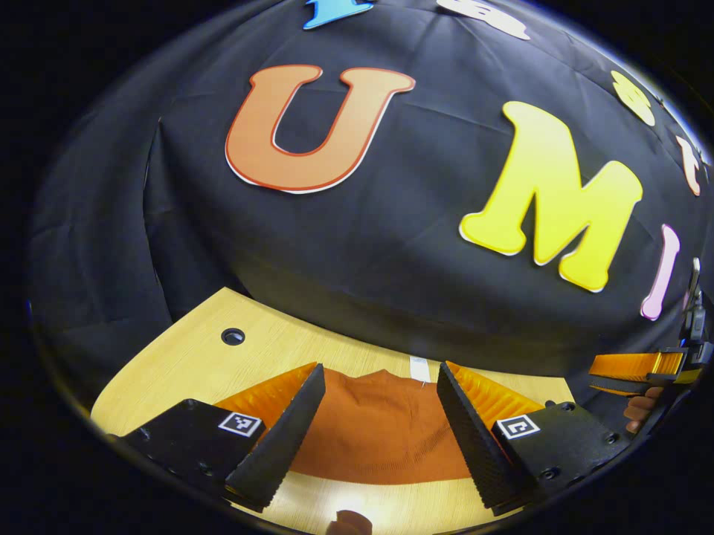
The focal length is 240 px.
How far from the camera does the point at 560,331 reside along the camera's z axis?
0.365 meters

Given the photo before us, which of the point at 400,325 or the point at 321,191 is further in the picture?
the point at 400,325

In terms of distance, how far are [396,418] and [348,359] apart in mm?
186

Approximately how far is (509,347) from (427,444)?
303mm

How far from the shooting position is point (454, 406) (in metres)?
0.097

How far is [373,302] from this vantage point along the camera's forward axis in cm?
43.5

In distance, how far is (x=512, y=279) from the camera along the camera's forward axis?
1.131ft

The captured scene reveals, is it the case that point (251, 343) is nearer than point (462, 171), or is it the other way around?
point (462, 171)

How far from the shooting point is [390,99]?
288 millimetres

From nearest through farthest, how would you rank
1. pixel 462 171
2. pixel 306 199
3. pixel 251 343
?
pixel 462 171 < pixel 306 199 < pixel 251 343

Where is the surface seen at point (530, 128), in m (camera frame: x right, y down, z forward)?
(0.260, -0.255, 0.235)

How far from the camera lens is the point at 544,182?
0.262 meters

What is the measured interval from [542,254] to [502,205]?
0.399 ft

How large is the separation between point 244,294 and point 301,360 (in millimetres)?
273

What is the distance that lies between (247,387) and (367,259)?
14.42 inches

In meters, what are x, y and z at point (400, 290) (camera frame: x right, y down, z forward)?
(0.075, 0.046, 0.406)

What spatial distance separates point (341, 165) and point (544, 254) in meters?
0.375

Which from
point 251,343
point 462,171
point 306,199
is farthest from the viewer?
point 251,343

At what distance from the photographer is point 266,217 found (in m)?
0.408

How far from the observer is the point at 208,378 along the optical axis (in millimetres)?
359

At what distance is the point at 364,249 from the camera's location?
0.391 metres

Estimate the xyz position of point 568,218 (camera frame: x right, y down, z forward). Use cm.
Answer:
(34.4, -9.8, 26.9)

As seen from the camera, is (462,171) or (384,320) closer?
(462,171)
